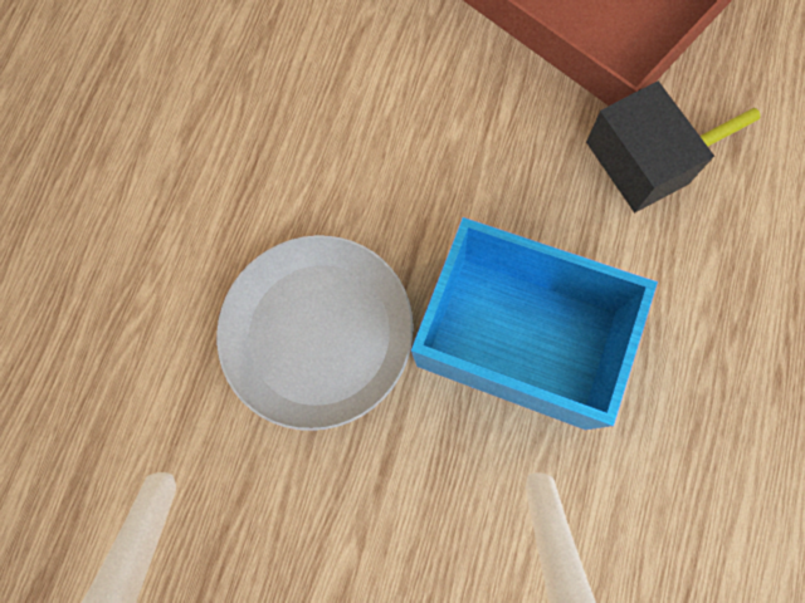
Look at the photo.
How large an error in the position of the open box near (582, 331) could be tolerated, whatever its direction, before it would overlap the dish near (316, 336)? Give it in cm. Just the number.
0.6

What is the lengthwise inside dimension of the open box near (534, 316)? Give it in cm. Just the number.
11.7

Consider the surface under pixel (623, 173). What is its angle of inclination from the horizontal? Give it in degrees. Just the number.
90

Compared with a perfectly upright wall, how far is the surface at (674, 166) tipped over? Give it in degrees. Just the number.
90

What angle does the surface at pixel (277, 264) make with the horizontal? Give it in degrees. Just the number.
42

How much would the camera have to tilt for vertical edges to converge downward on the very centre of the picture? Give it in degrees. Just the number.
14

